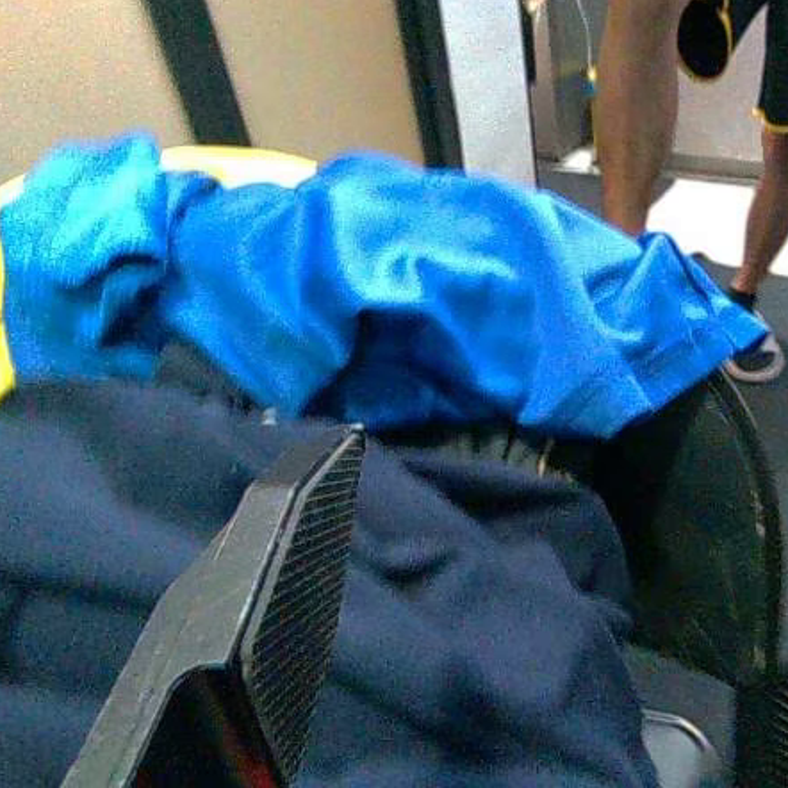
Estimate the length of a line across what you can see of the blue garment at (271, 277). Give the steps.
Actual span ≈ 31.3 cm
Opposite edges: (3, 241), (752, 343)
Span in pixels = √((752 − 3)² + (343 − 241)²) = 756 px
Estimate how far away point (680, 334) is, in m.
0.301
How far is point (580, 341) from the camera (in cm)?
25.8
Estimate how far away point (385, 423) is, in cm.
27.1
